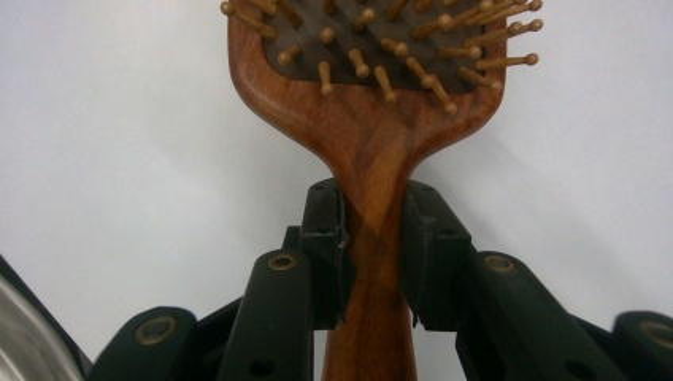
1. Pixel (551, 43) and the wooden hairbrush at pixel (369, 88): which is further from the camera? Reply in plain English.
Of pixel (551, 43) and the wooden hairbrush at pixel (369, 88), the more distant from the viewpoint is pixel (551, 43).
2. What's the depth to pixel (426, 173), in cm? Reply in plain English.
The distance from the camera to pixel (426, 173) is 16.9cm.
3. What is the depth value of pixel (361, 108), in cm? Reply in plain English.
The distance from the camera to pixel (361, 108) is 7.8cm.
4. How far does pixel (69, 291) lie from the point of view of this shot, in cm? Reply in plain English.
Pixel (69, 291) is at a depth of 14.9cm.
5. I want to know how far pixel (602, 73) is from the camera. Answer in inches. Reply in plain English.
Relative to the camera, pixel (602, 73) sits at a depth of 7.3in.
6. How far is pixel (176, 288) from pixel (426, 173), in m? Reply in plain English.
The distance of pixel (176, 288) from pixel (426, 173) is about 0.127m.
